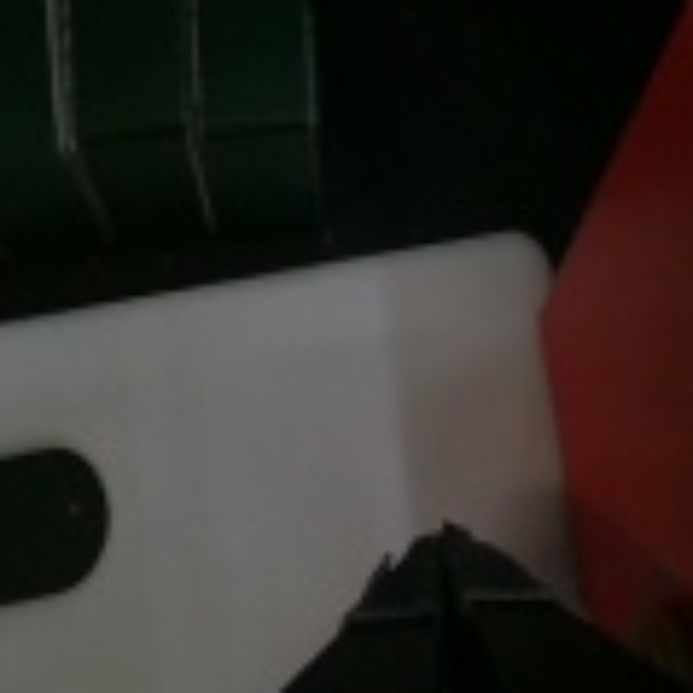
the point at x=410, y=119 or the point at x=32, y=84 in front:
the point at x=32, y=84
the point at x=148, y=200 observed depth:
7.4 in
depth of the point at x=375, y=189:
8.2 in
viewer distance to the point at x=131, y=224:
7.7 in
